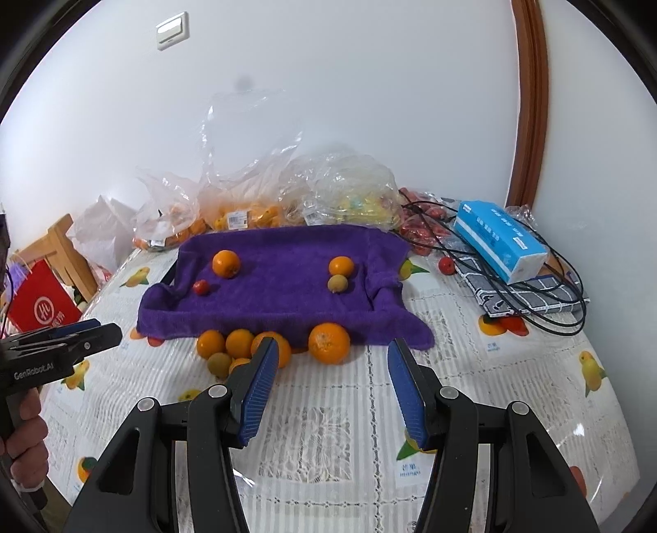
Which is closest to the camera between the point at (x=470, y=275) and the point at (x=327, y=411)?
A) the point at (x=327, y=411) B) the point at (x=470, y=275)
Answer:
A) the point at (x=327, y=411)
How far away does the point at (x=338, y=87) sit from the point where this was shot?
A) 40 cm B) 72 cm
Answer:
A) 40 cm
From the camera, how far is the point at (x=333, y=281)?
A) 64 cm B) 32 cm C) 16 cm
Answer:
B) 32 cm
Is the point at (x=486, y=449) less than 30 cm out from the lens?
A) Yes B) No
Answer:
A) Yes
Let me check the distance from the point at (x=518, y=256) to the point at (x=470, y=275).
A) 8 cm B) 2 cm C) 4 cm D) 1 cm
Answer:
A) 8 cm
